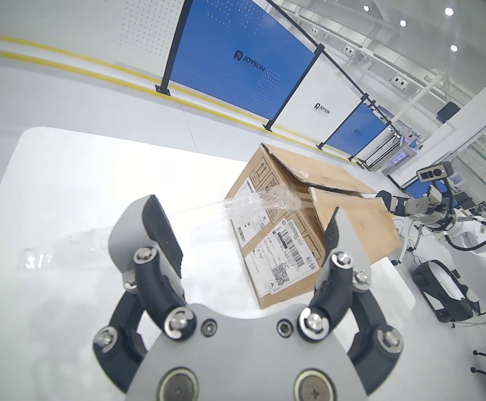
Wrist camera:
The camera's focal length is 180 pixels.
(1) Tell me the width of the white shipping label @ (282,258) in the real world. [m] Digits only.
Solution: 0.078
(2) Tell me how far into the scene the white shipping label @ (282,258) sits, measured from the camera. [m] Digits only.
Solution: 0.267
